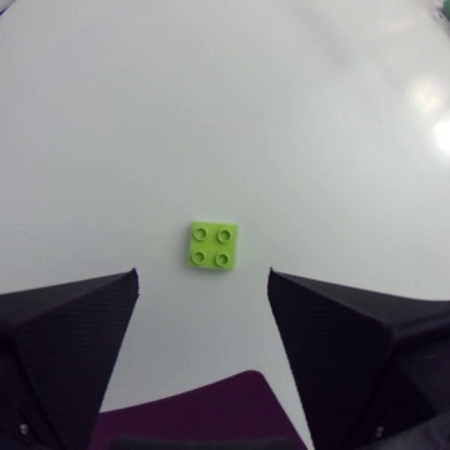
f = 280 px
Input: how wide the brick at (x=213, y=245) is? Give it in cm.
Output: 3.4
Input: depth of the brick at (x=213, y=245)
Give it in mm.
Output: 202
